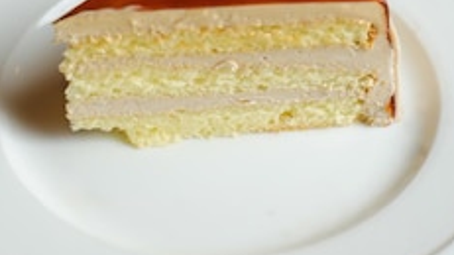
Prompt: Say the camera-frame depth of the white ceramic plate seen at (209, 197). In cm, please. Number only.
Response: 71.6

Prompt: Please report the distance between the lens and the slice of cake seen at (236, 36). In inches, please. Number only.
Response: 28.9

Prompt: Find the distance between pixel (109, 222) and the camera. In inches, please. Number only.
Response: 27.8

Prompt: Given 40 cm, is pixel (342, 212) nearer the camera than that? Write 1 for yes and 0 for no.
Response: 0

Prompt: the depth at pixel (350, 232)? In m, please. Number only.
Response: 0.698

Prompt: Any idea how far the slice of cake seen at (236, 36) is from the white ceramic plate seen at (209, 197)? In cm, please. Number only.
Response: 5.3

